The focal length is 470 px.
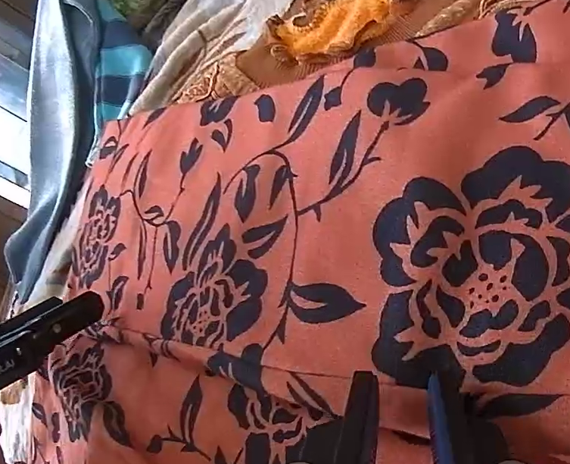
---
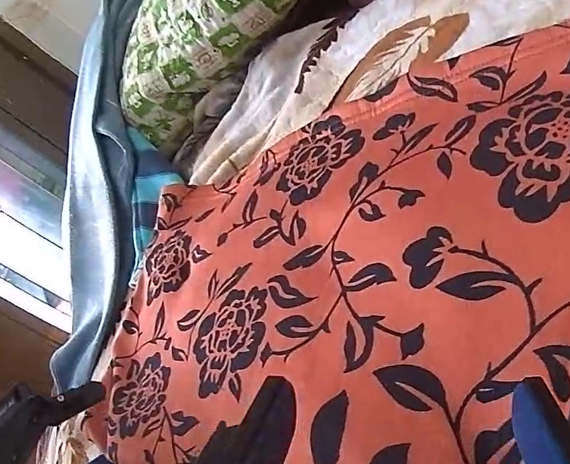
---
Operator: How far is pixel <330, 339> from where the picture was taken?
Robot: ~20.3 centimeters
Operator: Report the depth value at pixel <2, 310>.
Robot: ~94.8 centimeters
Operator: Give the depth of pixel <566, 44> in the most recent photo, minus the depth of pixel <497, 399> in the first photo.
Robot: 8.2 centimeters
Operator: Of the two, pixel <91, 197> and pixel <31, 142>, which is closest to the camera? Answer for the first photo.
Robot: Pixel <91, 197>
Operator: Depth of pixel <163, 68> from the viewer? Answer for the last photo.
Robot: ~53.3 centimeters
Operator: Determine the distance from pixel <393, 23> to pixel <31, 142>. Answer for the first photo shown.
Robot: ~54.1 centimeters
